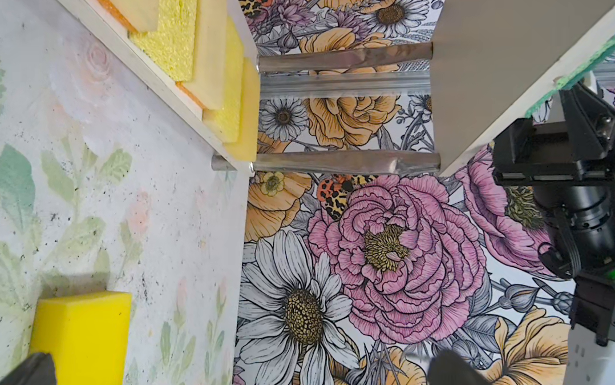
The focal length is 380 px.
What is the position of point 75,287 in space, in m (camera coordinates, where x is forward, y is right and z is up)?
(0.284, -0.183, -0.069)

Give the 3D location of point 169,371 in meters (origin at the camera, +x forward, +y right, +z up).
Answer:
(0.468, -0.172, -0.203)

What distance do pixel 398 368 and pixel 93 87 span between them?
2.481ft

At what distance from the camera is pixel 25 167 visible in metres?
0.227

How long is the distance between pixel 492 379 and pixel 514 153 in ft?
1.824

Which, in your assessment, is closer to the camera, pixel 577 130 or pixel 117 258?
pixel 117 258

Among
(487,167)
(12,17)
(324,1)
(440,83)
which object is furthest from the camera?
(487,167)

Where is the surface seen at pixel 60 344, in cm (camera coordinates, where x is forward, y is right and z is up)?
(24.1, -16.4, -9.4)

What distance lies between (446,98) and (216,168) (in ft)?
1.129

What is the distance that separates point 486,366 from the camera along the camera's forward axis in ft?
2.698

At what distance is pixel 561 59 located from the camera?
10.17 inches

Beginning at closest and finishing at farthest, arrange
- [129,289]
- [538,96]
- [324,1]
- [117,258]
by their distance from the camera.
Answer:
[538,96], [117,258], [129,289], [324,1]

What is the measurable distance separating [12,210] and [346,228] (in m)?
0.736

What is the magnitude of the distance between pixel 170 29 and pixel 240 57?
181 millimetres

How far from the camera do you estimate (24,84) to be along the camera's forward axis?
0.221 meters

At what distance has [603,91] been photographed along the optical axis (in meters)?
0.938

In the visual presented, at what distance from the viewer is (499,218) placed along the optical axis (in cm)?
88.8

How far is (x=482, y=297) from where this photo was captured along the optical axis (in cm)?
85.2

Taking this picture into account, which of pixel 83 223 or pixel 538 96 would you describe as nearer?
pixel 83 223

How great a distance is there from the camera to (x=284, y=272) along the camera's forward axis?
34.93 inches

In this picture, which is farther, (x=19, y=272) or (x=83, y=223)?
(x=83, y=223)

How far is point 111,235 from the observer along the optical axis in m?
0.328

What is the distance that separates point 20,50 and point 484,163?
0.900 meters
